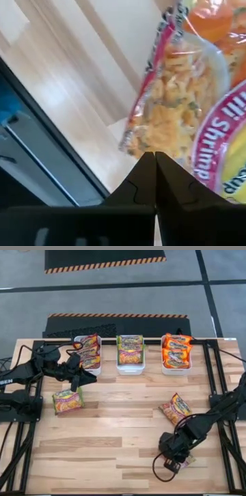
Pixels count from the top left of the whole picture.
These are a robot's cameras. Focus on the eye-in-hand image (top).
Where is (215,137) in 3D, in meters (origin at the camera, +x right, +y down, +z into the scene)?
(0.049, 0.008, 0.115)

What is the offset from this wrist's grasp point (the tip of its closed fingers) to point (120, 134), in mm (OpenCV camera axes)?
(-17, -9, 79)

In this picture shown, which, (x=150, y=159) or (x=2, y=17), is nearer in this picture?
(x=150, y=159)

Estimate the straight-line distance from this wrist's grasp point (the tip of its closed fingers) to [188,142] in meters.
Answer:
0.028

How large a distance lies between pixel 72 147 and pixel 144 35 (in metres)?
0.132

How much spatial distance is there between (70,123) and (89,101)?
1.40 inches

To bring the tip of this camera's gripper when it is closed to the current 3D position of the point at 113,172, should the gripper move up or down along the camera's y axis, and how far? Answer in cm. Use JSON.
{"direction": "down", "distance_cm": 2.9}

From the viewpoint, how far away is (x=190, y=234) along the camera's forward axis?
53 millimetres

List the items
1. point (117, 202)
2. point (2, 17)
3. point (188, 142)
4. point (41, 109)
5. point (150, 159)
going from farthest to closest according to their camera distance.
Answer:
point (41, 109), point (2, 17), point (188, 142), point (150, 159), point (117, 202)

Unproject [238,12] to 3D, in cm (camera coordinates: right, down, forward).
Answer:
(4.6, -4.4, 8.6)

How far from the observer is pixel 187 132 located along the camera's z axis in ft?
0.393

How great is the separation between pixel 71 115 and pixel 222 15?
146mm

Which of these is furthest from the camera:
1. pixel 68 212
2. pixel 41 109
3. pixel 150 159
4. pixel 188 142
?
pixel 41 109

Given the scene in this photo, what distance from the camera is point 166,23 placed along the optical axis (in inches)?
4.02

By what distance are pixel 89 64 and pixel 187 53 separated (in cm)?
8.4

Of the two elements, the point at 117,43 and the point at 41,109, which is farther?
the point at 41,109

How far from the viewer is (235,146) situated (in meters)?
0.112

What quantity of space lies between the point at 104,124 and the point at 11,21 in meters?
0.107

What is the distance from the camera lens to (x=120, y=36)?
0.145 meters

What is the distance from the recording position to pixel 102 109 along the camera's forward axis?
18.2 centimetres

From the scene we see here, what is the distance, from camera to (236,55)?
92 mm

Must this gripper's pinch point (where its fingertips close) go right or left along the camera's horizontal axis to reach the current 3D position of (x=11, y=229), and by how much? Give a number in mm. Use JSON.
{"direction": "left", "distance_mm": 32}

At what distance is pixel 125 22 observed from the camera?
0.139 m

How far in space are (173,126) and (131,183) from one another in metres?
0.058

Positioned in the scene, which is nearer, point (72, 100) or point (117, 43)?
point (117, 43)

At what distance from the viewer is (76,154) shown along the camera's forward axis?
0.736 ft

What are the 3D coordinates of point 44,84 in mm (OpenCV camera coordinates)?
(-67, -33, 193)
